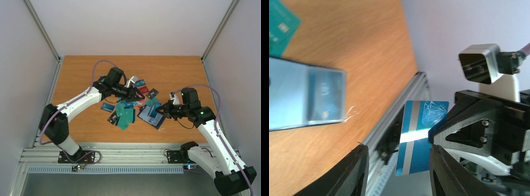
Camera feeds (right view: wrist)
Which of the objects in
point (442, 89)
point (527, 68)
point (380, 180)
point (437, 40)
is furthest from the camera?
point (442, 89)

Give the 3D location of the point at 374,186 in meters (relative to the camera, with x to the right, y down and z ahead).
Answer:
(-0.061, 0.231, 0.407)

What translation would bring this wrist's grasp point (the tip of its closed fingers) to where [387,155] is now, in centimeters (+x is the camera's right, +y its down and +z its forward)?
(-3.0, 12.9, 34.5)

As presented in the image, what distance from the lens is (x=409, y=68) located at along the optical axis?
0.58m

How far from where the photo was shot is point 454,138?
0.19 metres

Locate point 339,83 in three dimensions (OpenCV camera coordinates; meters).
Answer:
(-0.109, -0.025, 0.296)

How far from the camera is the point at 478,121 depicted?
18.7 cm

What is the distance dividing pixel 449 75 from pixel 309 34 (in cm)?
53.3

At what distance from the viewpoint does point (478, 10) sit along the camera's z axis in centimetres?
48.2

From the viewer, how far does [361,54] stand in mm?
368

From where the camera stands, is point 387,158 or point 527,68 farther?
point 527,68

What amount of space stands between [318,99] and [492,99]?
0.854 ft

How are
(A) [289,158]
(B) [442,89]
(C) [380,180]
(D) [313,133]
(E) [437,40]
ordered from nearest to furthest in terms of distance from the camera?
(A) [289,158] < (D) [313,133] < (C) [380,180] < (E) [437,40] < (B) [442,89]

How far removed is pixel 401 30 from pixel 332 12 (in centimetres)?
27.3

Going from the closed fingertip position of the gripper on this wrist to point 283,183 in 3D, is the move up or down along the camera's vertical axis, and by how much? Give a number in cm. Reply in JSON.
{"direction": "down", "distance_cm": 9.4}

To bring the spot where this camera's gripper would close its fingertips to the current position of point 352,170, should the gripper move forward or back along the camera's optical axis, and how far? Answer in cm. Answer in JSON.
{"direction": "back", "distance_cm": 2.6}

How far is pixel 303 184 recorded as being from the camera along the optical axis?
0.26 m

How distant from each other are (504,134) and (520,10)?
0.44 m

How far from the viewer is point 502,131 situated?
18.5 cm

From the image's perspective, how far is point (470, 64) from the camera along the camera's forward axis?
200mm

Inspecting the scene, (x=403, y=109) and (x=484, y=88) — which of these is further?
(x=403, y=109)

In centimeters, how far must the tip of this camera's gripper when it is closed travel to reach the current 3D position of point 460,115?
11.0

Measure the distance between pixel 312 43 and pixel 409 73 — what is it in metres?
0.36

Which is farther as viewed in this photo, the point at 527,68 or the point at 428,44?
the point at 428,44

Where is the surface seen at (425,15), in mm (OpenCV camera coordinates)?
(95, -284, 553)

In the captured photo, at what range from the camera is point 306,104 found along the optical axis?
0.25 metres
